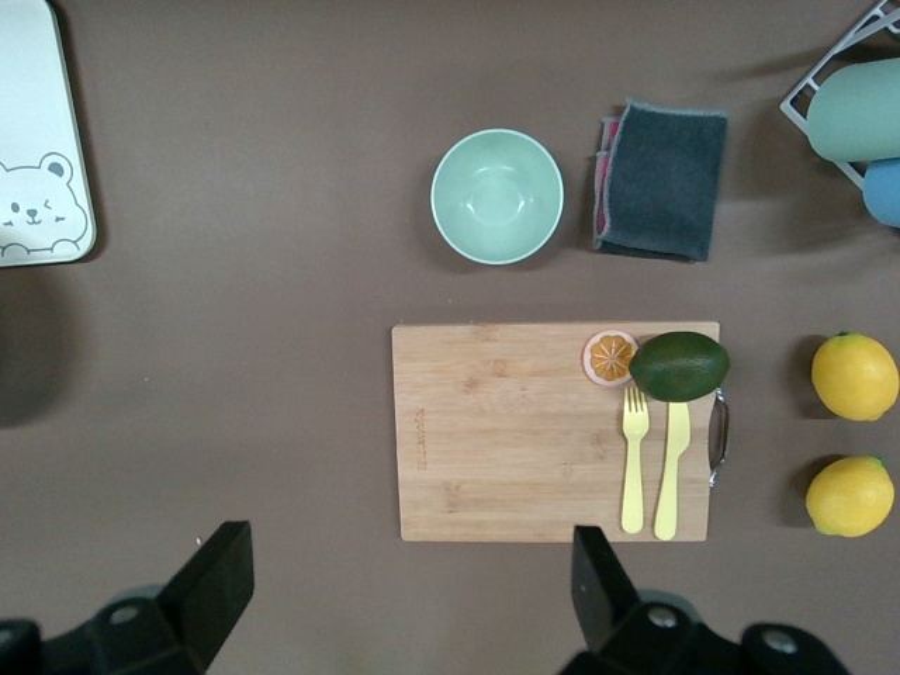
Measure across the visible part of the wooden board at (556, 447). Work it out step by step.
True size ≈ 23.8 cm
Edge pixels: (556, 324), (556, 542)
Apparent size = 542 - 324 = 218 px
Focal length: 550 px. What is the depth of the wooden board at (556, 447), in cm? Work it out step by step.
Depth = focal length · true size / apparent size = 550 · 23.8 / 218 = 60.0 cm
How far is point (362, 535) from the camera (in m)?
0.614
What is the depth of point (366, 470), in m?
0.602
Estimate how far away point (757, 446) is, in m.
0.572
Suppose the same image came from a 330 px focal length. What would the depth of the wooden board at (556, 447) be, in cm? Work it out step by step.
Depth = focal length · true size / apparent size = 330 · 23.8 / 218 = 36.0 cm
